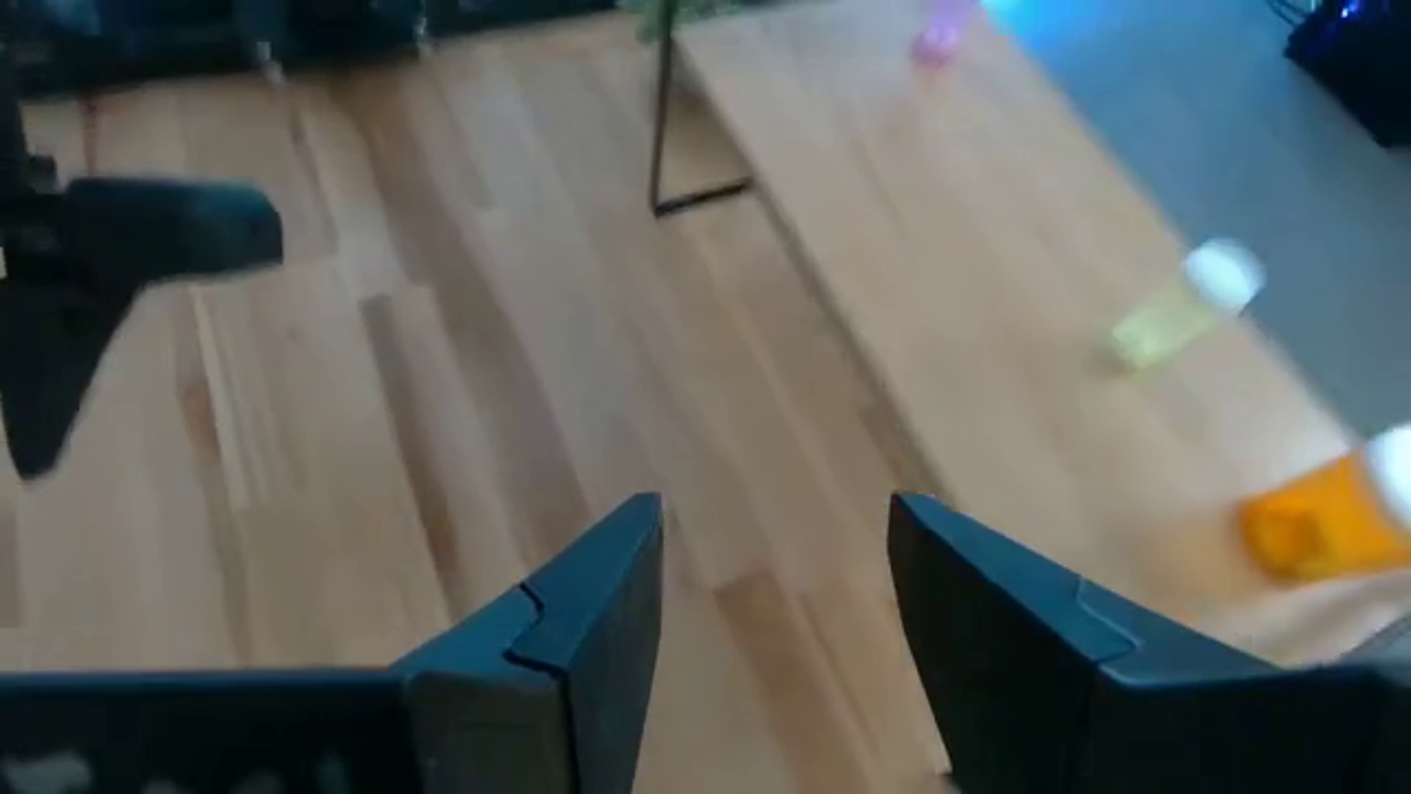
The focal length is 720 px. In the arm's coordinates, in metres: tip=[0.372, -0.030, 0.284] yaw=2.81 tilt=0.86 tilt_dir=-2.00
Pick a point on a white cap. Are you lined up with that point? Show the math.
White cap: at (1222, 265)
Where the gripper would land, going straight down: (674, 705)
Gap right in the image ~ 0.192 m
Gap up in the image ~ 0.139 m
Image right, in the arm's axes = (cos(yaw), sin(yaw)) = (cos(2.81), sin(2.81)) = (-0.946, 0.326)
Image up, in the arm's axes = (-sin(yaw), cos(yaw)) = (-0.326, -0.946)
Move = gap right * image right + gap up * image up = 0.192 * (-0.946, 0.326) + 0.139 * (-0.326, -0.946) = (-0.227, -0.069) m
Goal = tip + move = (0.372, -0.030) + (-0.227, -0.069) = (0.145, -0.099) m
Distance to move = sqrt((-0.227)**2 + (-0.069)**2) = 0.237 m
Lined up (within 0.02 m)? 0.237 >= 0.02, so no
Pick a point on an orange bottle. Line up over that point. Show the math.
Orange bottle: at (1326, 528)
Where the gripper would land, going straight down: (674, 705)
Gap right in the image ~ 0.226 m
Gap up in the image ~ 0.047 m
Image right, in the arm's axes = (cos(yaw), sin(yaw)) = (cos(2.81), sin(2.81)) = (-0.946, 0.326)
Image up, in the arm's axes = (-sin(yaw), cos(yaw)) = (-0.326, -0.946)
Move = gap right * image right + gap up * image up = 0.226 * (-0.946, 0.326) + 0.047 * (-0.326, -0.946) = (-0.229, 0.029) m
Goal = tip + move = (0.372, -0.030) + (-0.229, 0.029) = (0.143, -0.001) m
Distance to move = sqrt((-0.229)**2 + 0.029**2) = 0.231 m
Lined up to begin with (within 0.02 m)? 0.231 >= 0.02, so no
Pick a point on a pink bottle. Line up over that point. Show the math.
Pink bottle: at (938, 40)
Where the gripper would land, going straight down: (674, 705)
Gap right in the image ~ 0.126 m
Gap up in the image ~ 0.331 m
Image right, in the arm's axes = (cos(yaw), sin(yaw)) = (cos(2.81), sin(2.81)) = (-0.946, 0.326)
Image up, in the arm's axes = (-sin(yaw), cos(yaw)) = (-0.326, -0.946)
Move = gap right * image right + gap up * image up = 0.126 * (-0.946, 0.326) + 0.331 * (-0.326, -0.946) = (-0.227, -0.272) m
Goal = tip + move = (0.372, -0.030) + (-0.227, -0.272) = (0.145, -0.302) m
Distance to move = sqrt((-0.227)**2 + (-0.272)**2) = 0.354 m
Lined up to begin with (within 0.02 m)? 0.354 >= 0.02, so no
